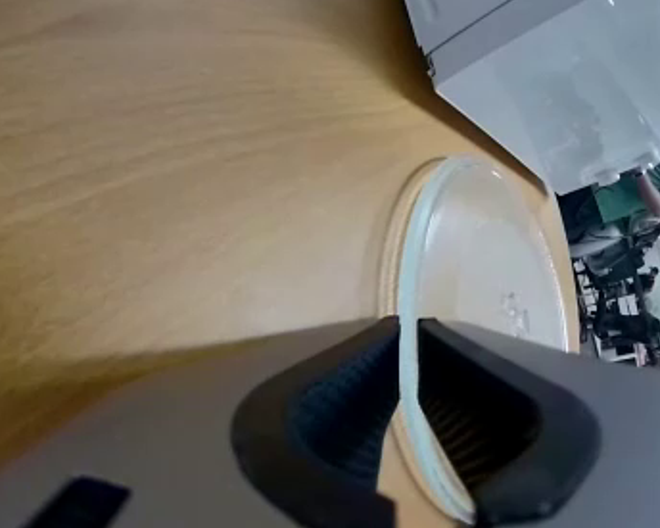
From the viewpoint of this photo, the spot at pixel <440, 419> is 10 centimetres away.
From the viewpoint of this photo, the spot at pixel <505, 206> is 22 centimetres away.
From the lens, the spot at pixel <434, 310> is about 15 centimetres away.
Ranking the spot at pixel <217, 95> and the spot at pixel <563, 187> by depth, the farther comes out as the spot at pixel <563, 187>.
